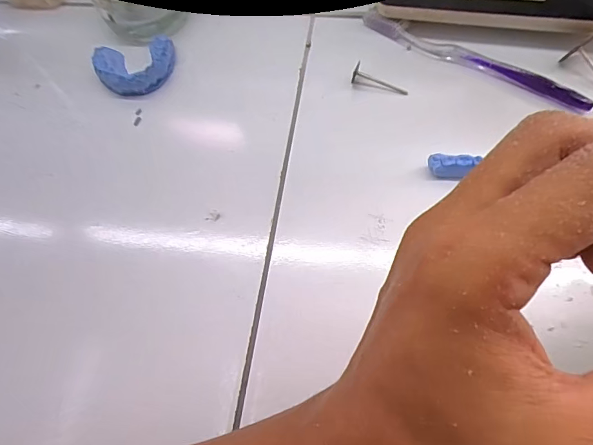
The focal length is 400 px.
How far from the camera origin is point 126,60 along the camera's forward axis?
357 mm

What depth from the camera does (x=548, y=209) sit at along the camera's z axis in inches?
3.99

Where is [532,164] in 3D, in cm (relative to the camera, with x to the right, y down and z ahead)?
(7.4, -1.8, 12.0)

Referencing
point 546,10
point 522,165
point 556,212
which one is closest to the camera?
point 556,212

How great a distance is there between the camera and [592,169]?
0.324 ft

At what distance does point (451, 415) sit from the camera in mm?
109

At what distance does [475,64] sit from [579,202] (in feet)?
0.812

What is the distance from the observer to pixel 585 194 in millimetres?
98

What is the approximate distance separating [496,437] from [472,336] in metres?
0.028

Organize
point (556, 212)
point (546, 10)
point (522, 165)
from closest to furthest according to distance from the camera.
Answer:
point (556, 212) < point (522, 165) < point (546, 10)

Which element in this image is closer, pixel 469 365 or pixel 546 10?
pixel 469 365

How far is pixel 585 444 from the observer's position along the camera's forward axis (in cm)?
10.1

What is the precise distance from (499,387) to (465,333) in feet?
0.059

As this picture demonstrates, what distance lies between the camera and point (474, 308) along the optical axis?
105 mm

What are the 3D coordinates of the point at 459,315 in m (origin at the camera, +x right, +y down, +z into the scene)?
(0.045, 0.025, 0.107)

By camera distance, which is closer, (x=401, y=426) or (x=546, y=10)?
(x=401, y=426)

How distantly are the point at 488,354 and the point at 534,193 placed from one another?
0.150 feet

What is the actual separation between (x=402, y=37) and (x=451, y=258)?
0.272 meters

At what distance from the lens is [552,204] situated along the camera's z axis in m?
0.101

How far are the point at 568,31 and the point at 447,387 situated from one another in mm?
313

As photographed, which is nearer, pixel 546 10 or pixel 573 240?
pixel 573 240

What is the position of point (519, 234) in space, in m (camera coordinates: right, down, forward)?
(0.060, 0.003, 0.103)

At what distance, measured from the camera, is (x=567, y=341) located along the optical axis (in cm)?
21.5
